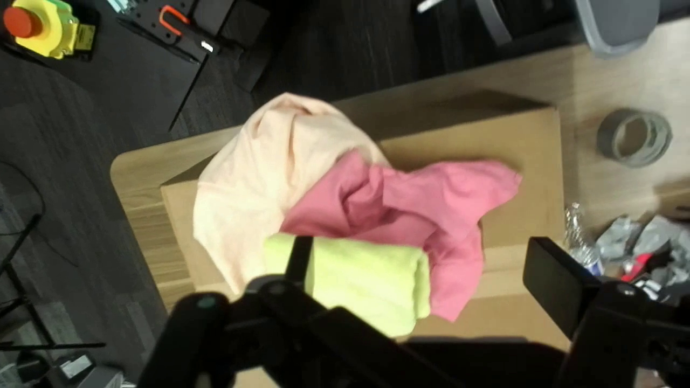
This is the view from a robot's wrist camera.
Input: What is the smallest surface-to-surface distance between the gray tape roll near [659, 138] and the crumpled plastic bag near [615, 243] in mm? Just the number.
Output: 103
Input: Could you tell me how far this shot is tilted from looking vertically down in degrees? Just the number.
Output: 20
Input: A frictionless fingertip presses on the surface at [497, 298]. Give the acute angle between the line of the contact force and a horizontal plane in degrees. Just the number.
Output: 89
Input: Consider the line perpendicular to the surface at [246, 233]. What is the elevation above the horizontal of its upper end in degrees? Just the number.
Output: 80
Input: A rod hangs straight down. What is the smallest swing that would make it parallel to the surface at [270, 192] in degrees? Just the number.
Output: 73
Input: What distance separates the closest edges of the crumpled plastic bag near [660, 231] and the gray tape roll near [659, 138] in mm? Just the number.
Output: 113
